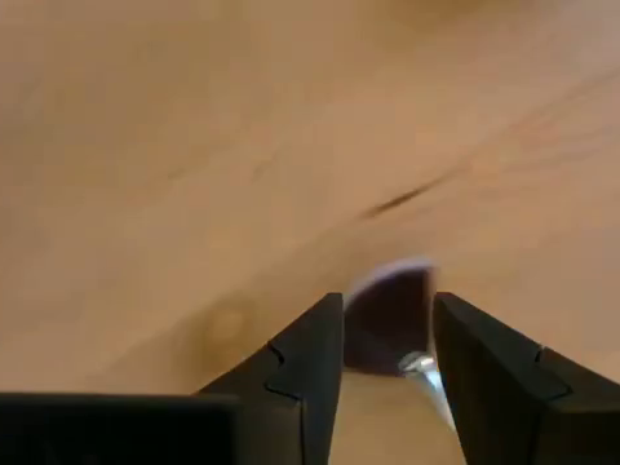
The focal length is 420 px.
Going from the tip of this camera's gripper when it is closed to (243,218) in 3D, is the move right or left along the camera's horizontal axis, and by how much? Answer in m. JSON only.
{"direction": "left", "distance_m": 0.043}

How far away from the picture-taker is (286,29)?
169 millimetres

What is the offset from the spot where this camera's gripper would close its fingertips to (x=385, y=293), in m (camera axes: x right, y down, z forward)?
(0.013, 0.004, 0.055)

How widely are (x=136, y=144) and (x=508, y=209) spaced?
0.150 meters

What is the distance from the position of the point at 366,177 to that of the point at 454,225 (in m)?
0.040

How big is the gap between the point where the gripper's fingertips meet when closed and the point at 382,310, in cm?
5.6

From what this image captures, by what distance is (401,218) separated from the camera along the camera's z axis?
16.5 cm

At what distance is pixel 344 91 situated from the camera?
16.7cm

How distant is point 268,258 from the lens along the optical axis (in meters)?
0.165

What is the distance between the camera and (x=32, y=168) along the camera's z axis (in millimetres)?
167

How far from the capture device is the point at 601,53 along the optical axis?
0.167 metres

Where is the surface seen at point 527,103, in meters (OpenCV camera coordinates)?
(0.090, -0.053, 0.167)

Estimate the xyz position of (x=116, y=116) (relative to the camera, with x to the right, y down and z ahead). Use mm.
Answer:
(-75, -45, 168)

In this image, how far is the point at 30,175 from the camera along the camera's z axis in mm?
167

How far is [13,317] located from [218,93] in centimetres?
11.6

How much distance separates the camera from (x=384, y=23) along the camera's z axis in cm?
16.9

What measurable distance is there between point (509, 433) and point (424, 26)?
0.158m

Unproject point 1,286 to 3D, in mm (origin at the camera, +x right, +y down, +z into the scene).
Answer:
(-117, 20, 165)

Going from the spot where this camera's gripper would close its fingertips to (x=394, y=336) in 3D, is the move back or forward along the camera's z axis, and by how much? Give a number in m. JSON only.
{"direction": "forward", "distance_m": 0.054}

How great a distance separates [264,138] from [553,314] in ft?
0.446

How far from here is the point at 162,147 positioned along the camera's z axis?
167 millimetres

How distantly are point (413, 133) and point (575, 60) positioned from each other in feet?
0.252
